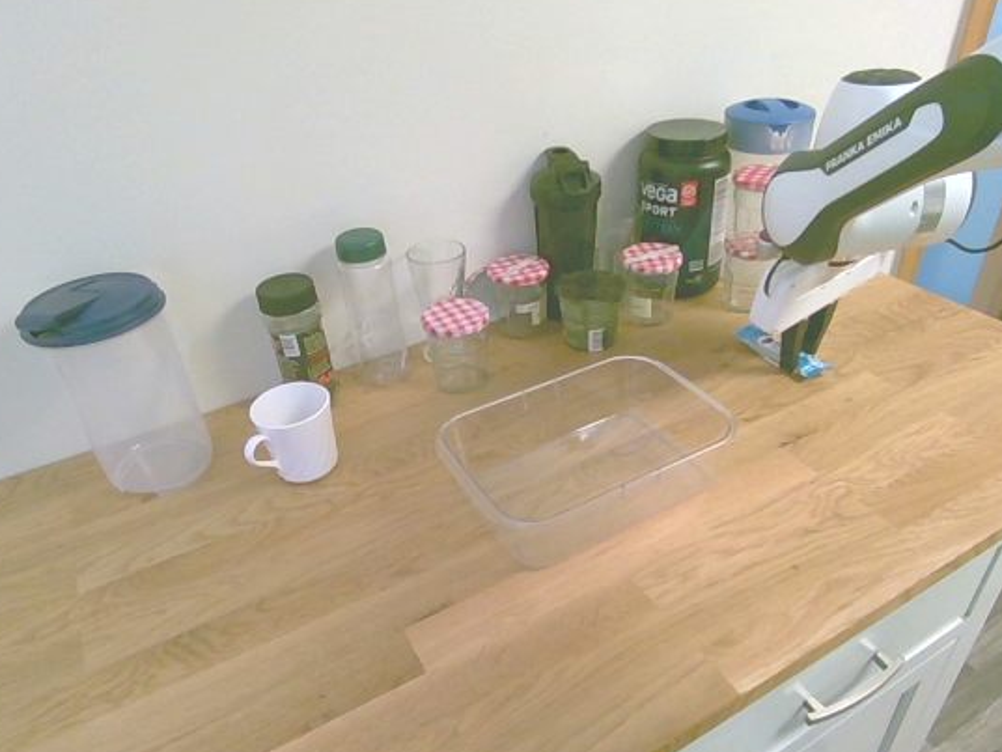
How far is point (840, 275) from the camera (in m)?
0.81
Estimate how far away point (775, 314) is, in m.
0.78
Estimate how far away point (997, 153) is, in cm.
47.2
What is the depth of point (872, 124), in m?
0.54
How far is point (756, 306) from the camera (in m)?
0.79
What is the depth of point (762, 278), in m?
0.77
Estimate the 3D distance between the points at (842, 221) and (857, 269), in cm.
26.9
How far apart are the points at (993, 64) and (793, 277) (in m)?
0.31
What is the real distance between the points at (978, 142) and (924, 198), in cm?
15.7
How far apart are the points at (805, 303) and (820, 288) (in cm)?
2.4
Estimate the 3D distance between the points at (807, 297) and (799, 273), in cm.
4.6
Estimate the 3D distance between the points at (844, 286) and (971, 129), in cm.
37.7
